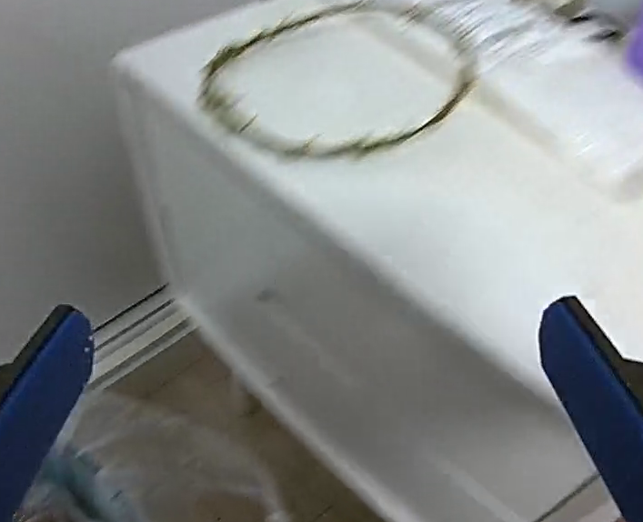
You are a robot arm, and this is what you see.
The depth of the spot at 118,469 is 374 millimeters.
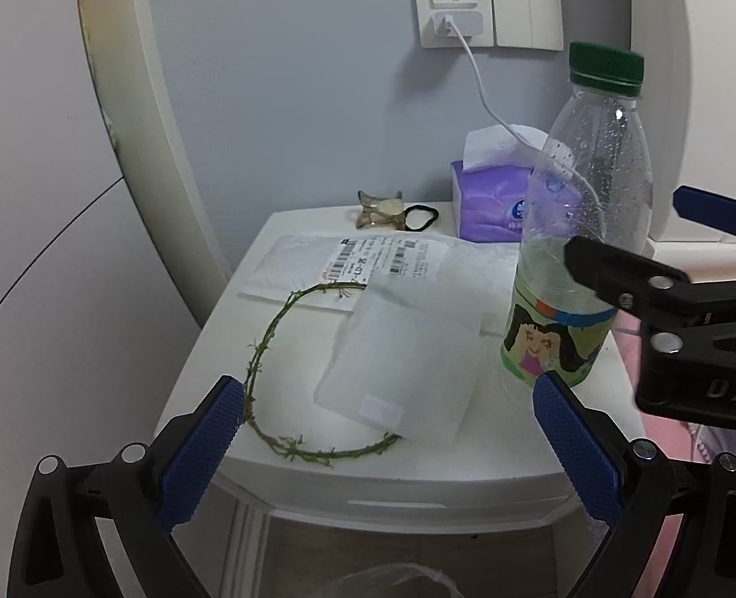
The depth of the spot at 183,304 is 480 millimeters.
